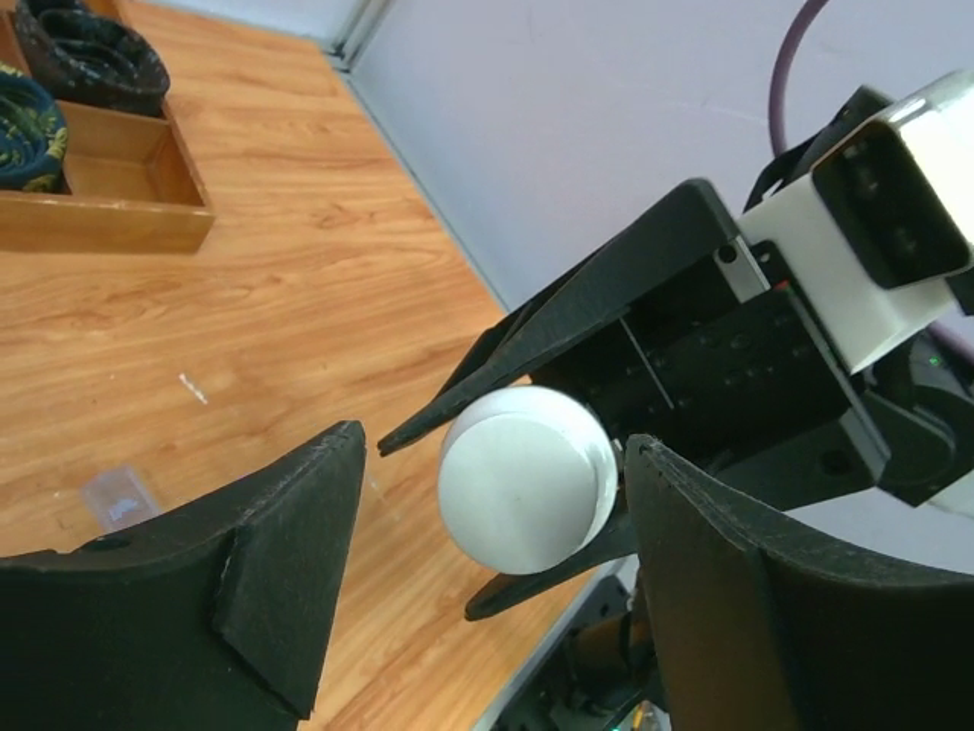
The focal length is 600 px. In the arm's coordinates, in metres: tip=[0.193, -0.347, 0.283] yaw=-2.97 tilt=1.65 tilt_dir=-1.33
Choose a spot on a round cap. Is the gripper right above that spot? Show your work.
Round cap: at (528, 472)
Where the gripper would land: (493, 445)
Gap right in the picture: about 0.006 m
Gap up in the picture: about -0.009 m
Picture right, in the arm's axes = (cos(yaw), sin(yaw)) = (cos(-2.97), sin(-2.97)) = (-0.985, -0.171)
Picture up, in the arm's axes = (-sin(yaw), cos(yaw)) = (0.171, -0.985)
Move = gap right * picture right + gap up * picture up = 0.006 * (-0.985, -0.171) + (-0.009) * (0.171, -0.985) = (-0.007, 0.008) m
New position = tip + move = (0.193, -0.347) + (-0.007, 0.008) = (0.186, -0.339) m
Length of the move = sqrt((-0.007)^2 + 0.008^2) = 0.011 m
Lined up (within 0.02 m)? 0.011 < 0.02, so yes
